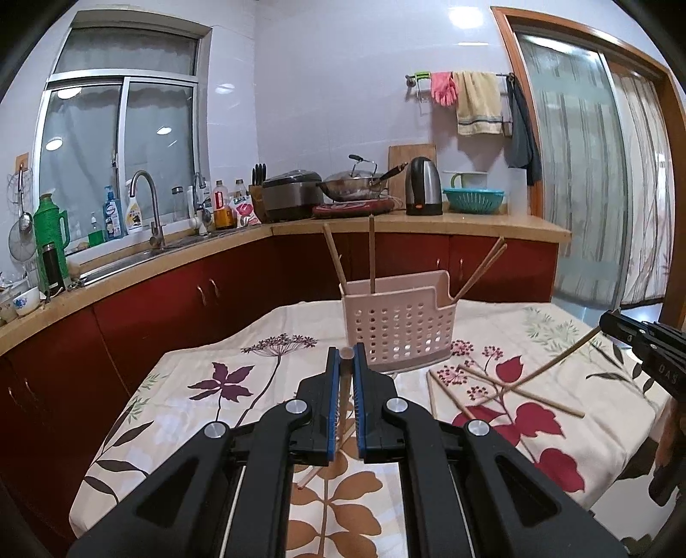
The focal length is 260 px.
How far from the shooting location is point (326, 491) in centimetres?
22.4

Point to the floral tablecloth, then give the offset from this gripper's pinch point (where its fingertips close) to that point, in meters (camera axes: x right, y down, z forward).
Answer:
(206,386), offset (-0.247, 0.140, 0.270)

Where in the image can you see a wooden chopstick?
(345,389)

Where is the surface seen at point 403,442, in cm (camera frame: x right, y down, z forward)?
(1.7, 4.4, 6.4)

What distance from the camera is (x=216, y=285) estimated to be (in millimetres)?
842

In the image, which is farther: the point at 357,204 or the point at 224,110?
the point at 224,110

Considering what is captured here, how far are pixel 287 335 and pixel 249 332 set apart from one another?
12.2cm

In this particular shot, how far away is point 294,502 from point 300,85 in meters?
1.92

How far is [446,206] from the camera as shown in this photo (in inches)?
45.09

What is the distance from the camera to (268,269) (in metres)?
1.09

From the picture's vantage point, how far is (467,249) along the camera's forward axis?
75.9 cm

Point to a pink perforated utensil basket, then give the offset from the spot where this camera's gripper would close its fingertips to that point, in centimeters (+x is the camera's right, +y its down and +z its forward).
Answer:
(401, 320), offset (8.5, 1.2, 25.3)

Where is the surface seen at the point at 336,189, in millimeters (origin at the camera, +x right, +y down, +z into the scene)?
(-33, -434, 1085)

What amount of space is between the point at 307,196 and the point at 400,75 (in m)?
0.88

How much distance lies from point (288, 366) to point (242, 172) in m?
1.53

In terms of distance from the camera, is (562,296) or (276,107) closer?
(562,296)

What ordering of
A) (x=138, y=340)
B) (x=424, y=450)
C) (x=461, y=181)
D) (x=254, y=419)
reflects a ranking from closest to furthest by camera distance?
(x=424, y=450)
(x=254, y=419)
(x=138, y=340)
(x=461, y=181)

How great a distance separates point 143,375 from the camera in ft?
1.93

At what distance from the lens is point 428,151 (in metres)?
1.15

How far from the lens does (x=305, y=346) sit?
0.52 meters
